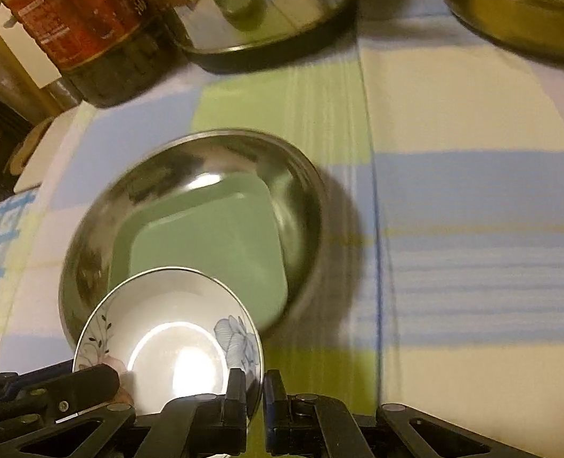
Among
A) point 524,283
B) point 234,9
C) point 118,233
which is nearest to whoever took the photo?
point 524,283

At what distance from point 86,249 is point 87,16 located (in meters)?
0.28

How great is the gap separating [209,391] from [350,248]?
0.14 metres

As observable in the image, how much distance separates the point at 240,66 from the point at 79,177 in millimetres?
223

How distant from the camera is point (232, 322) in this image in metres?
0.16

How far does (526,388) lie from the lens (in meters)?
0.18

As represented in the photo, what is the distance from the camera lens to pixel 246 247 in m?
0.29

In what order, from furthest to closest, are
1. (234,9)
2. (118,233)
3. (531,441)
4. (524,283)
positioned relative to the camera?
(234,9), (118,233), (524,283), (531,441)

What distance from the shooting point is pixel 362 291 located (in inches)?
9.68

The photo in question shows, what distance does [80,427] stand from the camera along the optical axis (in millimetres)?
73

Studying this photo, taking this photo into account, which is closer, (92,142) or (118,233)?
(118,233)

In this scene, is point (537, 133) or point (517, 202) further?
point (537, 133)

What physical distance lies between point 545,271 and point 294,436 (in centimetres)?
20.6

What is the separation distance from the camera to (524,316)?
201 millimetres

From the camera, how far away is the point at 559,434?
0.514 feet

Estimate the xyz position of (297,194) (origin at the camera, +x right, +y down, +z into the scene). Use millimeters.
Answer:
(11, -23, 270)

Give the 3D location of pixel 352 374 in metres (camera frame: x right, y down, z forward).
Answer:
(0.042, 0.084, 0.218)

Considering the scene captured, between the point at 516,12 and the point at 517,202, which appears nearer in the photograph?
the point at 517,202

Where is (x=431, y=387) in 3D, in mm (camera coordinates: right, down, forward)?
(85, 85, 199)

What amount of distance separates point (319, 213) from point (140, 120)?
293 millimetres

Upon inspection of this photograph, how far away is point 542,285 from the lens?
20.6cm

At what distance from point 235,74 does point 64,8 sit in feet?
0.71

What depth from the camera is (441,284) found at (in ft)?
0.76
